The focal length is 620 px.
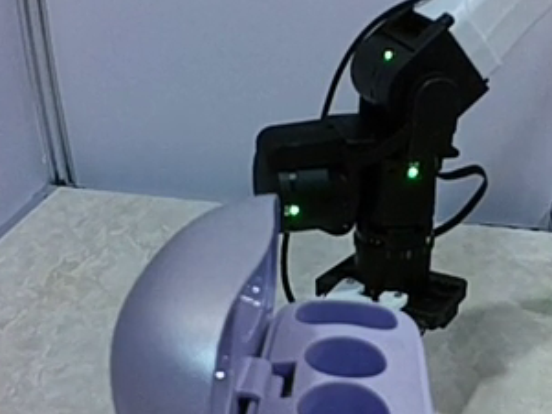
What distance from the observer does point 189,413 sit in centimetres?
6.6

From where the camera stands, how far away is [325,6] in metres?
0.734

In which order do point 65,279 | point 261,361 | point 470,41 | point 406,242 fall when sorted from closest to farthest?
point 261,361 < point 470,41 < point 406,242 < point 65,279

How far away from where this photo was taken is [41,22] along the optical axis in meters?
0.850

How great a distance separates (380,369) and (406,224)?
336 millimetres

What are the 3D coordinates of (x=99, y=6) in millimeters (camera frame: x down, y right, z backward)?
(-277, -249, -819)

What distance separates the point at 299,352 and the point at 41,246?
0.726 meters

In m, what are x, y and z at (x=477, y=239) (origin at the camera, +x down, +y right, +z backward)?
(0.039, 0.240, -0.718)

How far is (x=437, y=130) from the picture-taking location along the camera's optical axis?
0.382m

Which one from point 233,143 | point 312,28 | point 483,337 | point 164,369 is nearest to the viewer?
point 164,369

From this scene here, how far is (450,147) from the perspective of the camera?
1.303 ft

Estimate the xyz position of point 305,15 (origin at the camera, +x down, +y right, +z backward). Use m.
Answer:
(-0.236, 0.034, -0.746)

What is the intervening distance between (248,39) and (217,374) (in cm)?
75.2

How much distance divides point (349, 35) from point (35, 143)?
49.8cm

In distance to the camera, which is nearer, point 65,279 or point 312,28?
point 65,279

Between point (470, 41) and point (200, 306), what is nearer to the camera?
point (200, 306)

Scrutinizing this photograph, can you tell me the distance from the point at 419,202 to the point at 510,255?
0.326m

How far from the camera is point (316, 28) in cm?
75.1

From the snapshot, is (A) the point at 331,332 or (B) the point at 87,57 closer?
(A) the point at 331,332

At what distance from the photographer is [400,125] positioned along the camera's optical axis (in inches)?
15.01

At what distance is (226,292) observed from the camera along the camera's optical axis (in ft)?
0.248

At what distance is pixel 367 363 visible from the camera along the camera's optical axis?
3.84 inches

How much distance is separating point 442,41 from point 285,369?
0.314 metres
